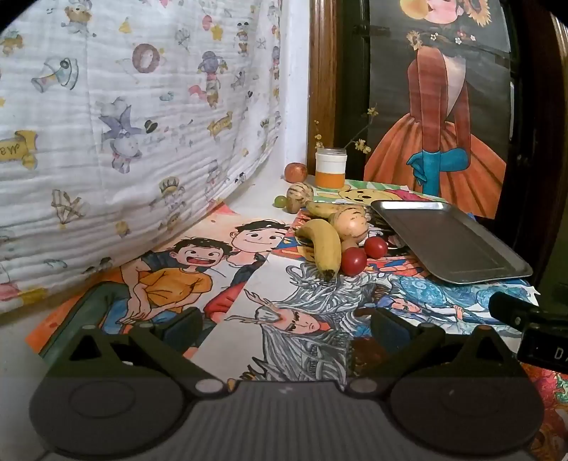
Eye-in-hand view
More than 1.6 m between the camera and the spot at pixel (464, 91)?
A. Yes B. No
B. No

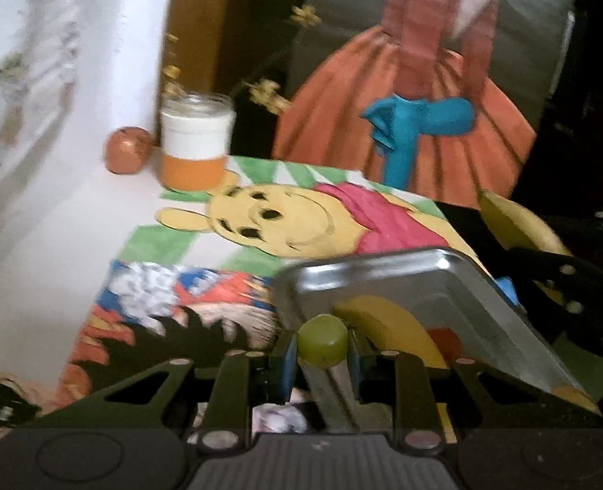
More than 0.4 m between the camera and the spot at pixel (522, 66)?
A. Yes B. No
A. Yes

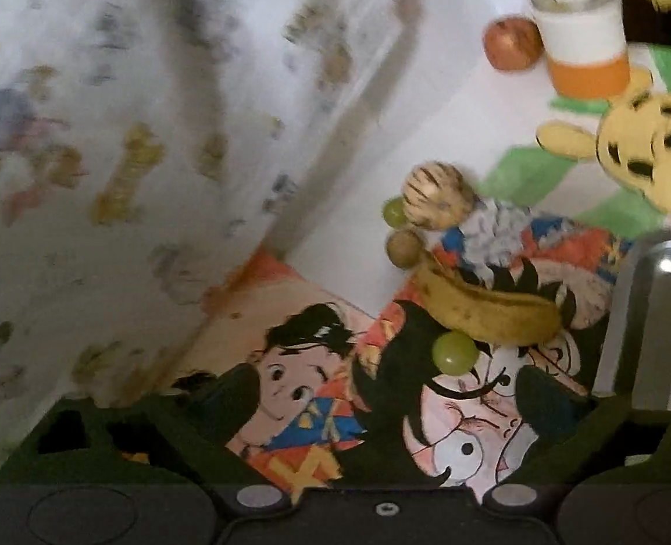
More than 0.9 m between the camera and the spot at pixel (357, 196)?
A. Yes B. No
B. No

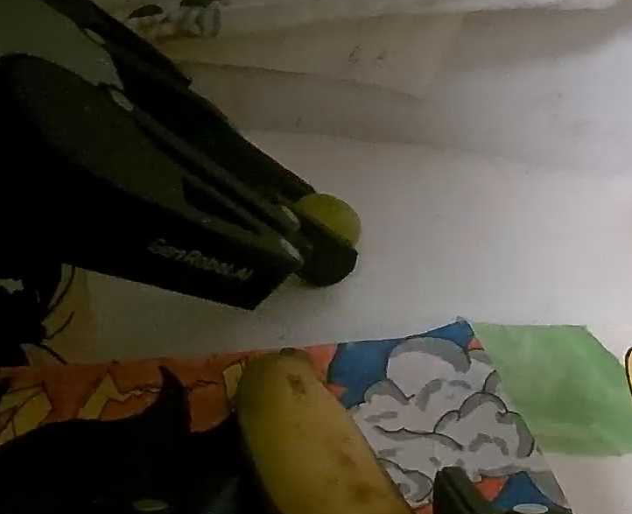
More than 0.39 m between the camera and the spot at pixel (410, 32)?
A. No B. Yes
A. No

